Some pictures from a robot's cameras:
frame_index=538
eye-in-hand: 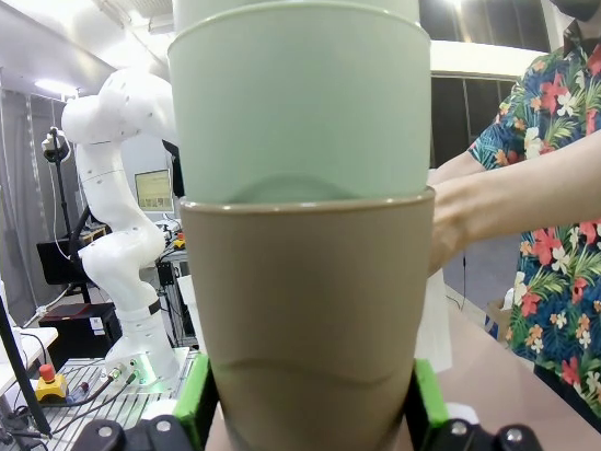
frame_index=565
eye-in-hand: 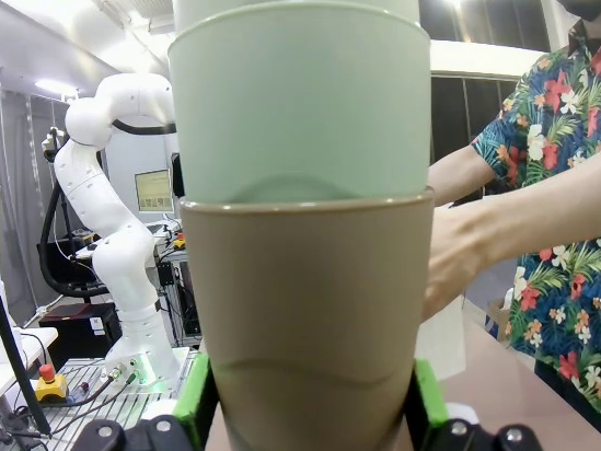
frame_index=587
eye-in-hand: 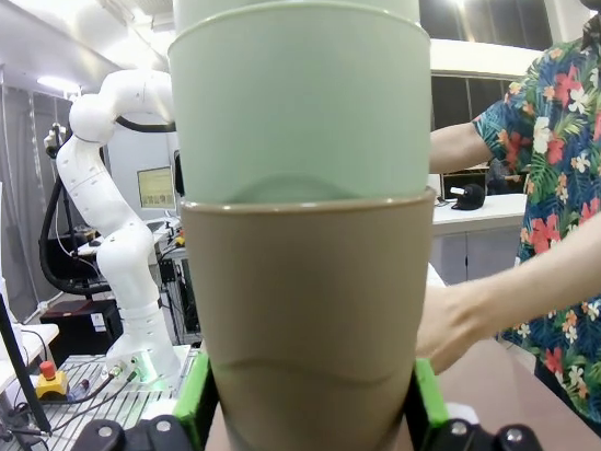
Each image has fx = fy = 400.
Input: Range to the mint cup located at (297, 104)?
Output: 0.08 meters
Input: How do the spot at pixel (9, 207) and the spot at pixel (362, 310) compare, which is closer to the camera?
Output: the spot at pixel (362, 310)
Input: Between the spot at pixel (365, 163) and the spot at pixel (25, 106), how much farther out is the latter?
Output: 3.39 meters
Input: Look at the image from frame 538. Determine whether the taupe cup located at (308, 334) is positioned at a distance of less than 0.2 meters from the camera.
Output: yep
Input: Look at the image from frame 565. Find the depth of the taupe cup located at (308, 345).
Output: 0.09 meters
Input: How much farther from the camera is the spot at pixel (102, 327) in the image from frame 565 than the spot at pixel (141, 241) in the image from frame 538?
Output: 1.07 meters
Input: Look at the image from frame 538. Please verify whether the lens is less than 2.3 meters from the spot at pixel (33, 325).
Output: nope
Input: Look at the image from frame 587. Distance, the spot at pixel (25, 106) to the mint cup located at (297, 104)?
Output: 4.73 meters
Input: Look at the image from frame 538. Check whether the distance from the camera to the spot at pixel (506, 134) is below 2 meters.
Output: yep
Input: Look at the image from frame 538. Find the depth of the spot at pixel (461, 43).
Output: 5.76 meters
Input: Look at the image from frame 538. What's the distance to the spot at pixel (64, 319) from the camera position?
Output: 1.96 meters
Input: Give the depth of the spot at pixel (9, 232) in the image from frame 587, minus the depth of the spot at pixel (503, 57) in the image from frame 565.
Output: -2.22 meters
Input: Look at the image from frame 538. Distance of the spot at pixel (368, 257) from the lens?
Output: 0.09 meters
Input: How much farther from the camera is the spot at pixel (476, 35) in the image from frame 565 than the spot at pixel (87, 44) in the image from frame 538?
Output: 2.23 meters
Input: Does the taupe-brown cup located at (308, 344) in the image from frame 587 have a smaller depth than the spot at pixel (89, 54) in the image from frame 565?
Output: yep
